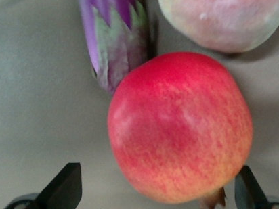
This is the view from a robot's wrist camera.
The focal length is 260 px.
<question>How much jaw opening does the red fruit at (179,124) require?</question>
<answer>7.1 centimetres</answer>
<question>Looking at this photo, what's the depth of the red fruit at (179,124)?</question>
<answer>11.5 centimetres</answer>
